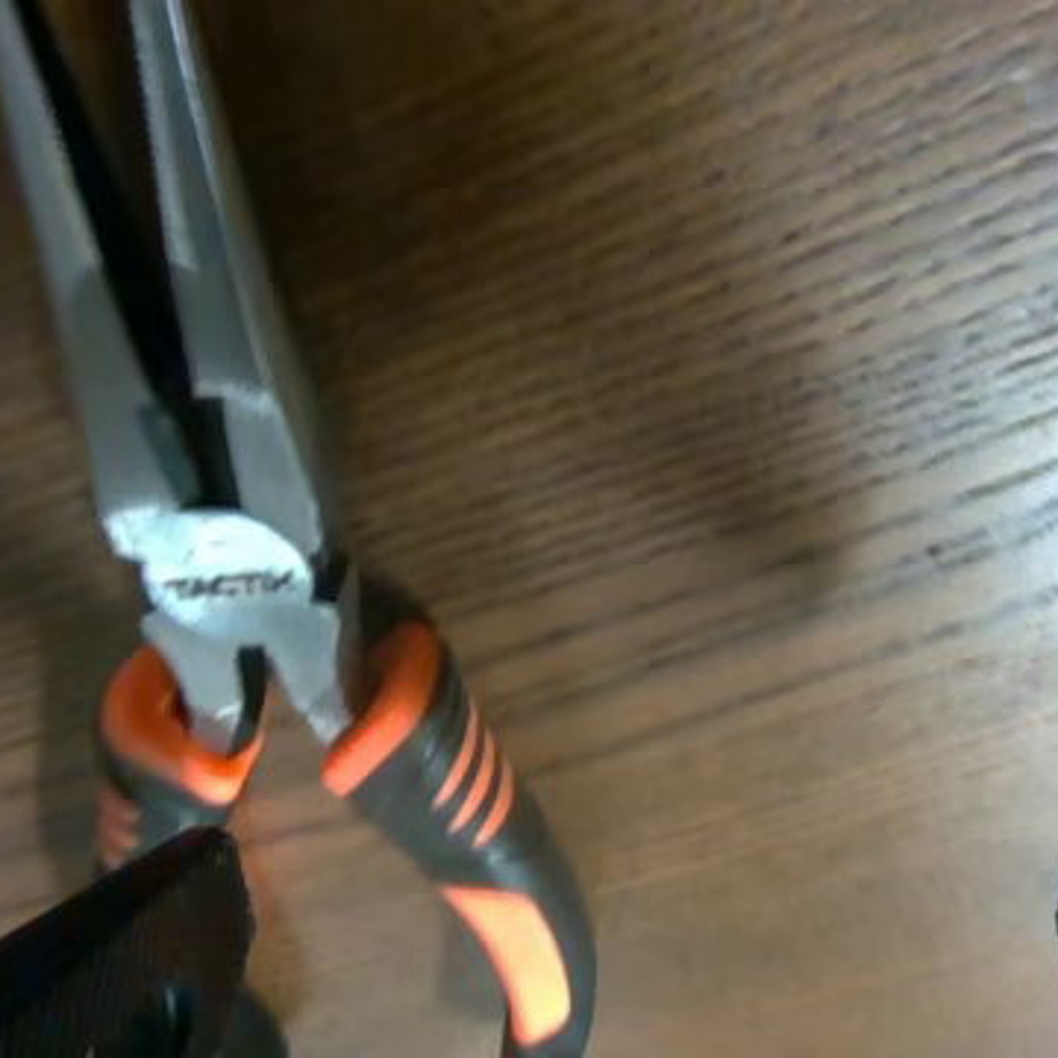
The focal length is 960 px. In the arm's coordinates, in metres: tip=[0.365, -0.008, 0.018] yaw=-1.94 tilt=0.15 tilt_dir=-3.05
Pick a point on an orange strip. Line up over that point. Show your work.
Orange strip: pixel (371, 739)
Where the gripper would land: (625, 682)
Error right in the picture ~ -0.029 m
Error up in the picture ~ 0.007 m, ignoring height (the point only appears below the landing spot because of the viewpoint)
Picture right, in the arm's axes = (cos(yaw), sin(yaw)) = (cos(-1.94), sin(-1.94)) = (-0.361, -0.933)
Picture up, in the arm's axes = (-sin(yaw), cos(yaw)) = (0.933, -0.361)
Move = error right * picture right + error up * picture up = -0.029 * (-0.361, -0.933) + 0.007 * (0.933, -0.361) = (0.017, 0.025) m
Target = tip + move = (0.365, -0.008) + (0.017, 0.025) = (0.382, 0.017) m
Distance to move = sqrt(0.017**2 + 0.025**2) = 0.030 m
Lined up to begin with (within 0.02 m)? 0.030 >= 0.02, so no
